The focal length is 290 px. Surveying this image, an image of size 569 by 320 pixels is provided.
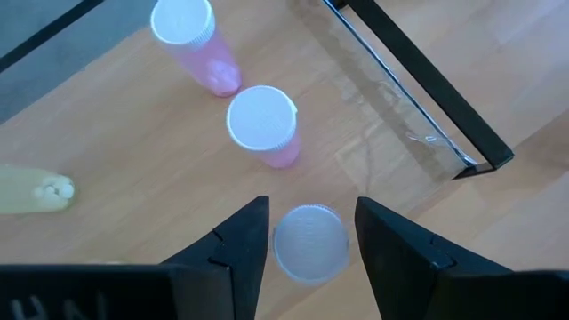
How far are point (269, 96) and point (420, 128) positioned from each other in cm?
9.8

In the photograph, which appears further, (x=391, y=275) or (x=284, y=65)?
(x=284, y=65)

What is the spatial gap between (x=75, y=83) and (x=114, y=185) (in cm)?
7.8

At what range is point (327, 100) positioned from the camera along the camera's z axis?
0.567 feet

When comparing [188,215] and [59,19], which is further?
[59,19]

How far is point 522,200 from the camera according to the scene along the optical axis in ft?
0.942

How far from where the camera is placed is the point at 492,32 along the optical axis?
0.321 m

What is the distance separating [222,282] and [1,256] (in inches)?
8.01

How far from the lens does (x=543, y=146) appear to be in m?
0.294

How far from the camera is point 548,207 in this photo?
0.284m

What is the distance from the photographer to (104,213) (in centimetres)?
17.4

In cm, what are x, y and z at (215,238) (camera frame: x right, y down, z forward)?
(-1.8, 1.9, 7.3)

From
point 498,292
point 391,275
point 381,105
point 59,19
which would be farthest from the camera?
point 59,19

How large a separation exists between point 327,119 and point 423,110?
5.5 centimetres

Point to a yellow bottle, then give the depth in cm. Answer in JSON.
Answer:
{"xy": [33, 192], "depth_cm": 15.6}

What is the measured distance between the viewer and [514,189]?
11.41 inches

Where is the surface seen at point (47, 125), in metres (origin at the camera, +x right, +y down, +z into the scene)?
(-0.158, -0.024, 0.187)

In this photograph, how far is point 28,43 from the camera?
1.444 metres
